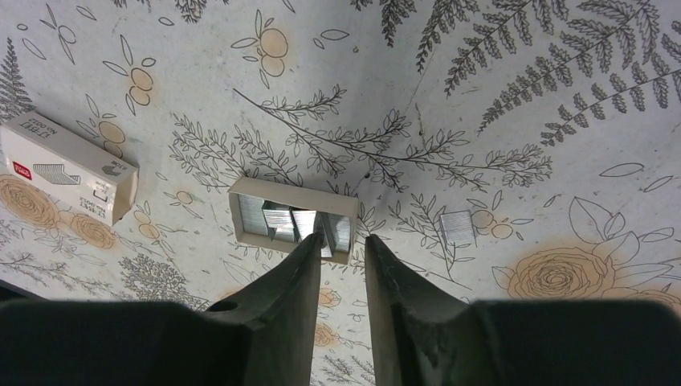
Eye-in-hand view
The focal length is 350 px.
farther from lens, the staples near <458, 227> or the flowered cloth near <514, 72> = The staples
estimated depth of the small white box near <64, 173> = 16 cm
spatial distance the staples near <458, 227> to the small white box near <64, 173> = 18 cm
